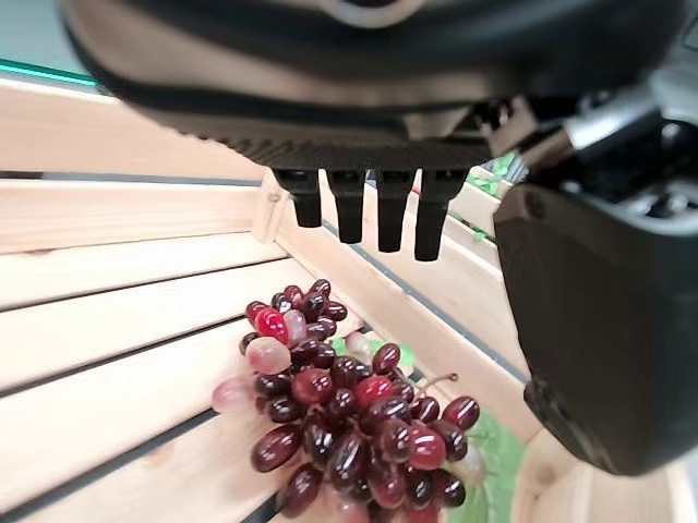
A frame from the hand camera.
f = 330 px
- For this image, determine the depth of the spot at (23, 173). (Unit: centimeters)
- 23.4 cm.
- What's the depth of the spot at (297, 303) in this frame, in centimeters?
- 28.1 cm.
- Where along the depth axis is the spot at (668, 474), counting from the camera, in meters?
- 0.144 m.
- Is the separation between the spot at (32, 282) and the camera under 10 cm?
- Nope.
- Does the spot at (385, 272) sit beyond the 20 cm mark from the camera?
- Yep.
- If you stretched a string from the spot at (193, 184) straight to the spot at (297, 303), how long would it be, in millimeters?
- 170 mm.
